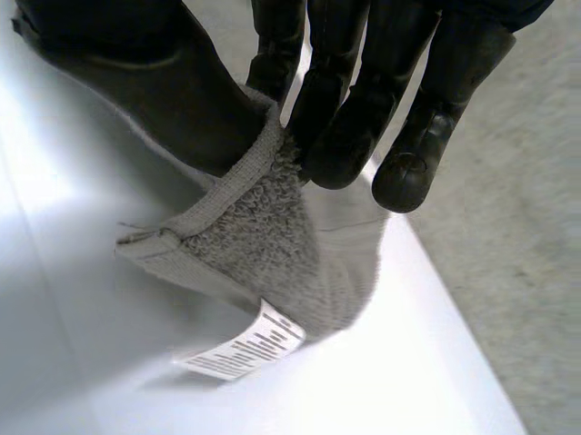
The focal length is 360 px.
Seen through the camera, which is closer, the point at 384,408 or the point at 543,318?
the point at 384,408

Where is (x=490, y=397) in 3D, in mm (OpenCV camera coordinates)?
(275, 248, 493)

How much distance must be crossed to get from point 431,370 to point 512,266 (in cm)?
25.0

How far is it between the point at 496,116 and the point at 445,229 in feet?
0.605

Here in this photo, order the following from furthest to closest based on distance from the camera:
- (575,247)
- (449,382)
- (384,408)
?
(575,247) > (449,382) > (384,408)

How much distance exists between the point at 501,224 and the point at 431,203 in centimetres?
10.5

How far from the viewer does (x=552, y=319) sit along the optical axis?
51.3 cm

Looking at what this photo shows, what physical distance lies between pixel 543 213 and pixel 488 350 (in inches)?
8.91

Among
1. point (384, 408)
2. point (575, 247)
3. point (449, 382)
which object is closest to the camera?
point (384, 408)

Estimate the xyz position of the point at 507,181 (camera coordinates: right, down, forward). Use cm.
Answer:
(31.9, -5.4, 52.5)

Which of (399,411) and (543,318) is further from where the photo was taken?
(543,318)

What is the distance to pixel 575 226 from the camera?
0.488 meters

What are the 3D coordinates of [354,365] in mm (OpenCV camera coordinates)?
(50, 117, 283)

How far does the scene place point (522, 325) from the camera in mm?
533

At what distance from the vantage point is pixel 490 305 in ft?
1.818

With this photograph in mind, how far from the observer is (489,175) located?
1.764 feet

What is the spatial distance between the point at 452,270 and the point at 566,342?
175 millimetres

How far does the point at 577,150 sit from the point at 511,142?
3.07 inches

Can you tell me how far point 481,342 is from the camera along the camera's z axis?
0.565 meters

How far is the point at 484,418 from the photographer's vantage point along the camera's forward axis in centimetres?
43.6

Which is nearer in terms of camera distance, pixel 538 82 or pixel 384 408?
pixel 384 408

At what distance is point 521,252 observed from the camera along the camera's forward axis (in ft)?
1.723

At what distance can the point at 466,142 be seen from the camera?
0.550m
